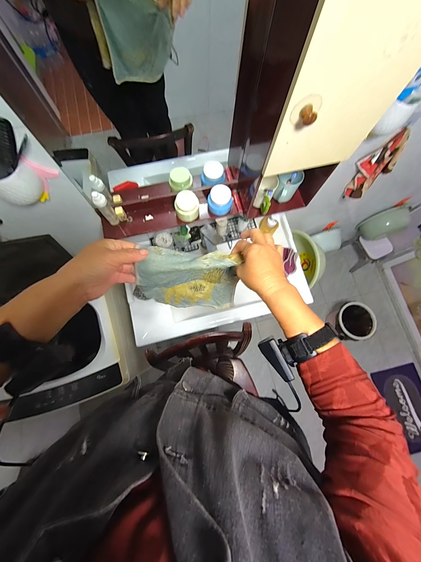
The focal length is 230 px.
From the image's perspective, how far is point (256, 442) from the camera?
9.08 inches

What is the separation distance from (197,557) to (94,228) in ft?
3.439

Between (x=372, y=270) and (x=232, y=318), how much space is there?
1603 millimetres

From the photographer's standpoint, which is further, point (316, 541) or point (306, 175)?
point (306, 175)

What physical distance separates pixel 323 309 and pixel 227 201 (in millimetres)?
1437

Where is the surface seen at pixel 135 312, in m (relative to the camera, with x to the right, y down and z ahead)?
(-0.332, 0.138, 1.026)

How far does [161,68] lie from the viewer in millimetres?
767

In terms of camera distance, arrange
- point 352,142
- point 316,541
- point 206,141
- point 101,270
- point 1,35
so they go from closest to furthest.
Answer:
point 316,541
point 101,270
point 352,142
point 1,35
point 206,141

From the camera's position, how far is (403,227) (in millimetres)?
1640

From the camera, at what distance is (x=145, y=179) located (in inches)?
48.53

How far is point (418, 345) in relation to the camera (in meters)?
1.784

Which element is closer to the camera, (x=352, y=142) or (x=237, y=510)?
(x=237, y=510)

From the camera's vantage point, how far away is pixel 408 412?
1.695 m

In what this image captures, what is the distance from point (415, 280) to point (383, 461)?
6.557 feet

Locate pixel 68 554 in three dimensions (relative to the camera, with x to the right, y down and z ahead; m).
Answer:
(-0.085, 0.164, 0.138)

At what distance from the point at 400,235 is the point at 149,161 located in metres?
1.817

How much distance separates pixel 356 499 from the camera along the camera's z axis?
19.6 cm

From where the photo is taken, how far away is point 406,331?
1810 mm

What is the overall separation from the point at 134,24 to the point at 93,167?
707 mm

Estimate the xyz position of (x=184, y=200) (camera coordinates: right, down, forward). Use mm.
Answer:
(-88, -269, 769)

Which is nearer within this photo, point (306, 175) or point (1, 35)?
point (306, 175)

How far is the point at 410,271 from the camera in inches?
68.08

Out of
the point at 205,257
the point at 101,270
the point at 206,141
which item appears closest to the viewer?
the point at 101,270
